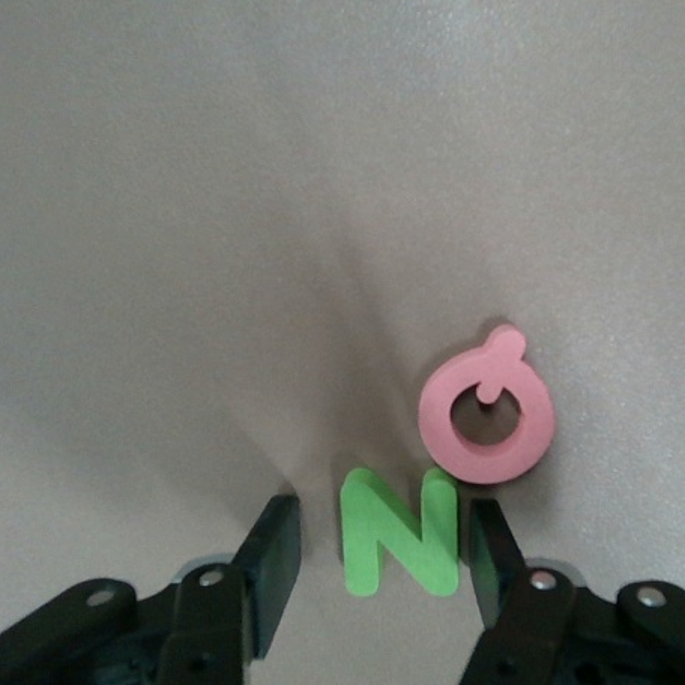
Suppose the right side of the image were blacked out. Would the pink letter @ (494,368) be hidden?
Answer: yes
If the aim is to nudge the green letter @ (377,520) so it ends up further from the pink letter @ (494,368), should the gripper contact the green letter @ (377,520) on its right or left side from the camera's perspective?
Answer: right
